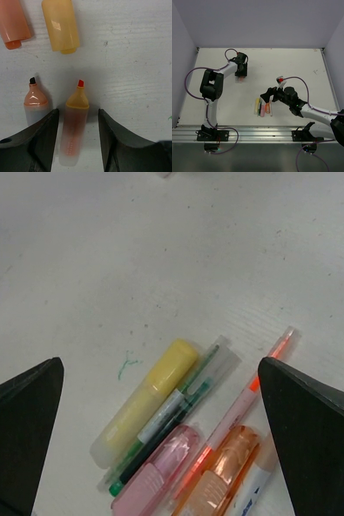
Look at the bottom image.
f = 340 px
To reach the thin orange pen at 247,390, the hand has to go right.
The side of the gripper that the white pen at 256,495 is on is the right.
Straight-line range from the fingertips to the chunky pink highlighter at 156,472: 13 centimeters.
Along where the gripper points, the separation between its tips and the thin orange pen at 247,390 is 3 centimeters.
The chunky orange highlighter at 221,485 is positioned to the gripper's right.
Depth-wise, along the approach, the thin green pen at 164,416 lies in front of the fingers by 2 centimeters.
